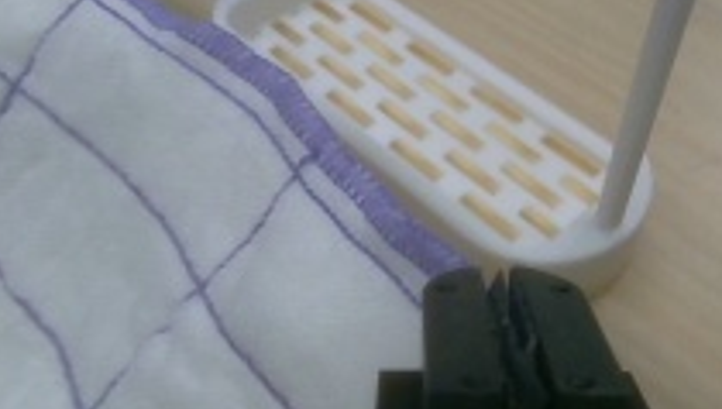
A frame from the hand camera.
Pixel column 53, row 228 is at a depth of 0.23 m.
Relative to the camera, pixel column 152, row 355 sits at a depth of 0.20 m.
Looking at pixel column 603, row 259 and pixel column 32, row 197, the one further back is pixel column 32, row 197.
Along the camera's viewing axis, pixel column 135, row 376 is 0.20 m out.
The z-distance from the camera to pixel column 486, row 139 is 0.24 m.
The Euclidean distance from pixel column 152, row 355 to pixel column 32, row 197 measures 0.07 m.
